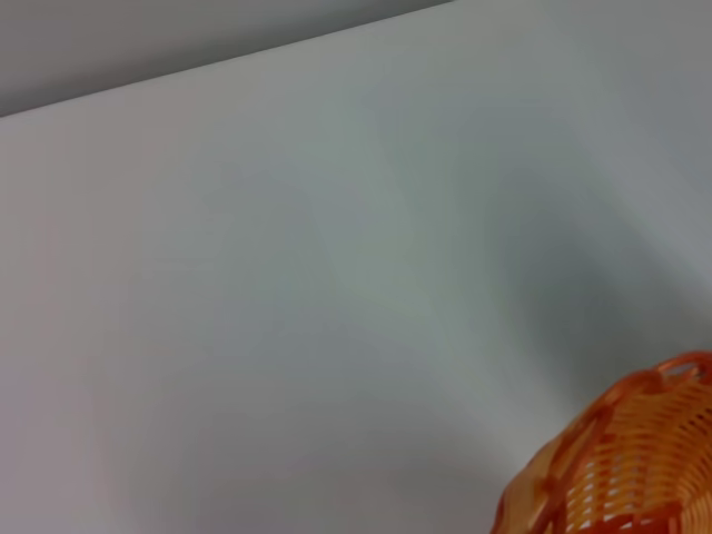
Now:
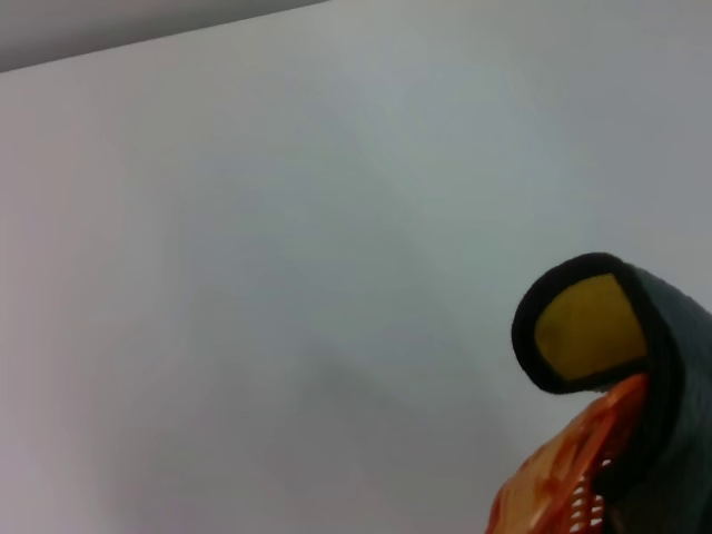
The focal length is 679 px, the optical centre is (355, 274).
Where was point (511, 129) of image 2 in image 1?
[542, 141]
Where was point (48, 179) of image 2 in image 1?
[116, 196]
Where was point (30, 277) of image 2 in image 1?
[100, 284]
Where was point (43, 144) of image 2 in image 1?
[111, 164]
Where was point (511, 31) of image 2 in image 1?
[542, 47]
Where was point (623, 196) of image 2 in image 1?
[653, 203]
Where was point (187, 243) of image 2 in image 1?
[239, 252]
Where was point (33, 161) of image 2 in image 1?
[103, 180]
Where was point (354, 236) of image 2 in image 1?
[392, 244]
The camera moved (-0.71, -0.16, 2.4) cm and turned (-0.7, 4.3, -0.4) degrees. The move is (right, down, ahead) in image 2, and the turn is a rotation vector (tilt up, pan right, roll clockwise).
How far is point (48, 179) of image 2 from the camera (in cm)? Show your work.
Match in image 1: (116, 196)
Lens distortion: small
Without the rotation = (116, 196) rotated by (0.7, -4.3, 0.4) degrees = (57, 183)
Parallax in x = 57 - 48 = 9 px, too small to triangulate
Depth by eye ≈ 32.8 cm
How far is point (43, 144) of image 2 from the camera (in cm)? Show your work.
Match in image 1: (111, 164)
Lens distortion: small
Without the rotation = (111, 164) rotated by (0.7, -4.3, 0.4) degrees = (52, 150)
Parallax in x = 52 - 43 = 9 px, too small to triangulate
Depth by eye ≈ 33.2 cm
